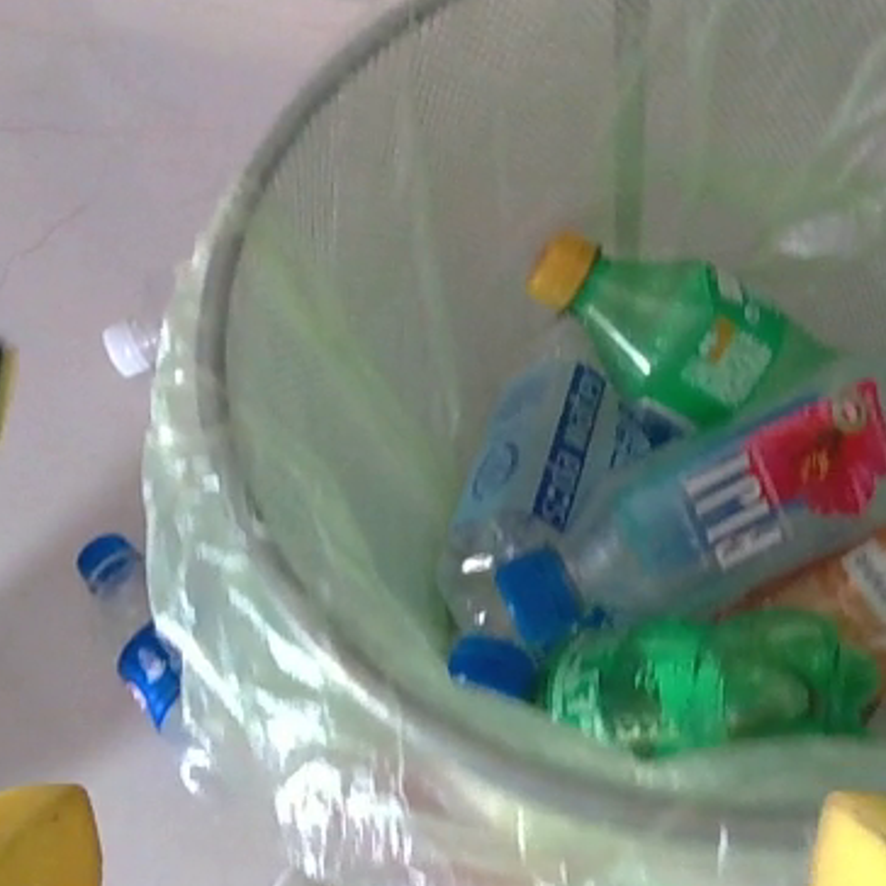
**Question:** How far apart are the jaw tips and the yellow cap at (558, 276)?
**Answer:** 30.0 cm.

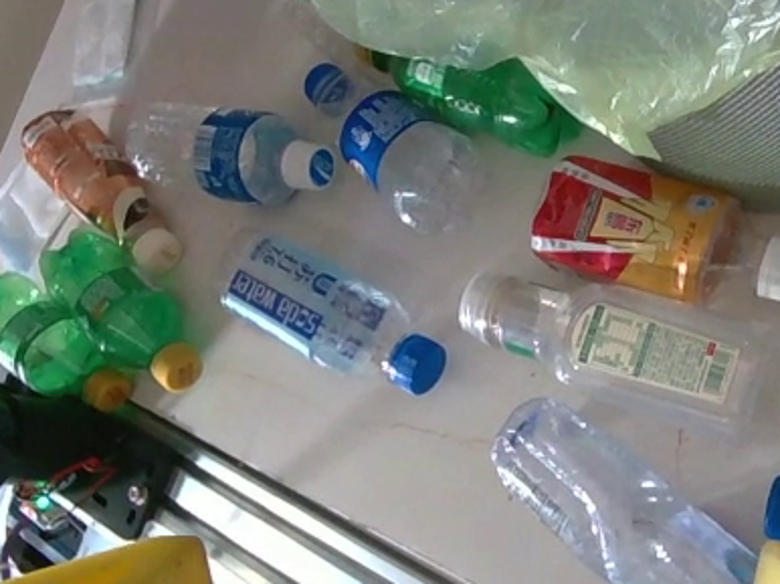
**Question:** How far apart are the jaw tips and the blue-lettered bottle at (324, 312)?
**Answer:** 37.5 cm.

